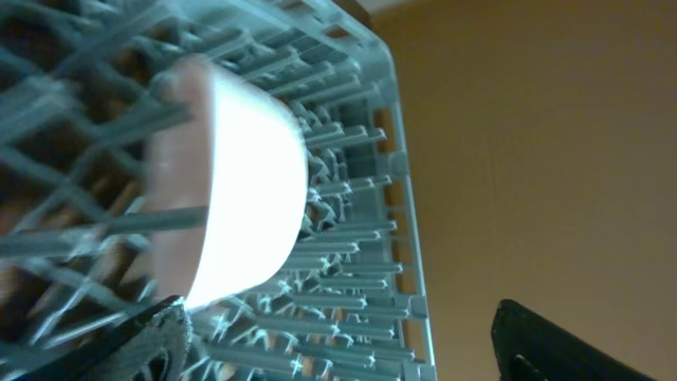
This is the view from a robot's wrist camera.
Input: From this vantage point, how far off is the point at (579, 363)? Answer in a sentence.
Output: Along the camera's viewing axis, the point at (579, 363) is 62 mm out.
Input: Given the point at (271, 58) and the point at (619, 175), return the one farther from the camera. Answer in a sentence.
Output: Ranking the point at (271, 58) and the point at (619, 175) by depth, the farther comes out as the point at (619, 175).
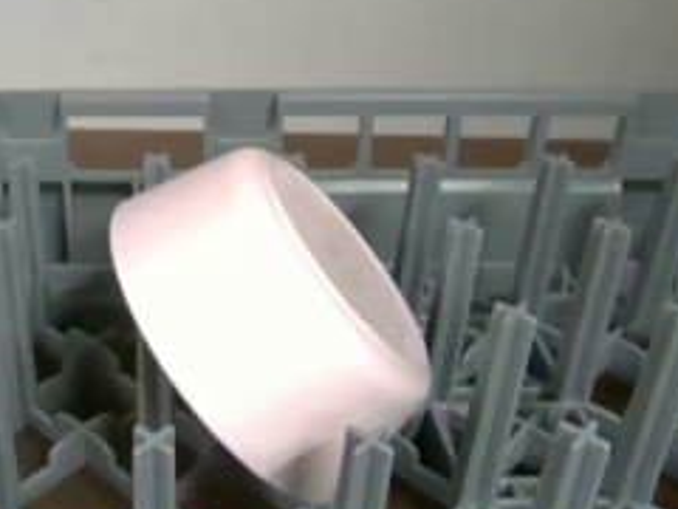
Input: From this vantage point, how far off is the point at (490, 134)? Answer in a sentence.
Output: Along the camera's viewing axis, the point at (490, 134) is 652 mm out.
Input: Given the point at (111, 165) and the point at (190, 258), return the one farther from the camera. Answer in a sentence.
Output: Ranking the point at (111, 165) and the point at (190, 258) by depth, the farther comes out as the point at (111, 165).
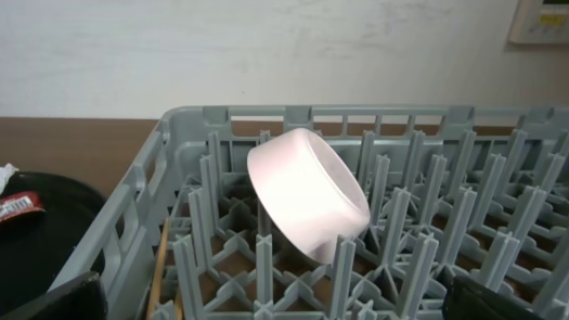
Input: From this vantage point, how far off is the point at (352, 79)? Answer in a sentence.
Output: Along the camera's viewing axis, the point at (352, 79) is 600 mm out.
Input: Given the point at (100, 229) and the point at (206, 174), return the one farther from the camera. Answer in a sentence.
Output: Ranking the point at (100, 229) and the point at (206, 174) by depth, the farther comes out as the point at (206, 174).
